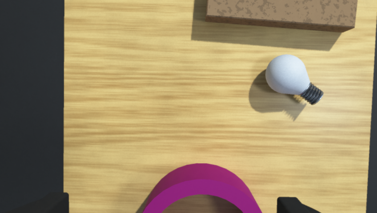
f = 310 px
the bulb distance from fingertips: 14.5 cm.
